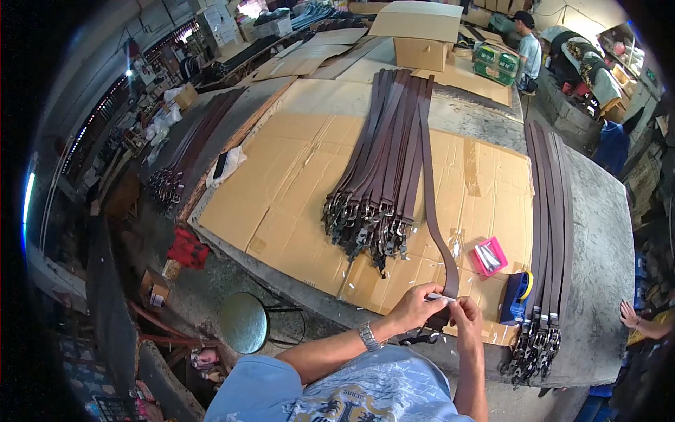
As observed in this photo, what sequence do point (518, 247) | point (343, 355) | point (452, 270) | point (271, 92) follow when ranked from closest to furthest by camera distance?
point (343, 355) → point (452, 270) → point (518, 247) → point (271, 92)

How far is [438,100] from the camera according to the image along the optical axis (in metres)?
0.97

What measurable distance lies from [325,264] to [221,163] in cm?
76.9

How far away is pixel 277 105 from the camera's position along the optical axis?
1113 mm

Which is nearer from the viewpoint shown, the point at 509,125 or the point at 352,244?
the point at 352,244

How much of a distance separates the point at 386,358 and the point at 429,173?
62.5 cm

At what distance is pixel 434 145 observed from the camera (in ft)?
2.66

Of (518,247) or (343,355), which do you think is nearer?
(343,355)

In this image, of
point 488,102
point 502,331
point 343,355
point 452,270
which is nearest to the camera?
point 343,355

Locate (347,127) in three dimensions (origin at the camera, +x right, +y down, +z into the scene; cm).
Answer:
(-4.3, -41.7, 94.8)

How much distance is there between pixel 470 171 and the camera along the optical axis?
2.392 feet

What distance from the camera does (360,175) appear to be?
29.87 inches

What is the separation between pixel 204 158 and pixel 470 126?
144.1cm

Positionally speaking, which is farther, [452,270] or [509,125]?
[509,125]

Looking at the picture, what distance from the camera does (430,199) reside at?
704mm

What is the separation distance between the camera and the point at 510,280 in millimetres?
529

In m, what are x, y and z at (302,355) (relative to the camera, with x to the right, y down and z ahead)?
(-0.094, 0.238, 0.311)

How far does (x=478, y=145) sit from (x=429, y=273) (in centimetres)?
58.8

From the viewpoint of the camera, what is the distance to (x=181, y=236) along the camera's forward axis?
0.90 metres

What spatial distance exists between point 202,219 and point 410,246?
0.92 meters

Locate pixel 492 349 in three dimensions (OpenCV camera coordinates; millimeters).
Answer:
(396, 385, 453)

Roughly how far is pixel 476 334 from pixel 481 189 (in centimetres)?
54.3

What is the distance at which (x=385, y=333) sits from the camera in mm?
334
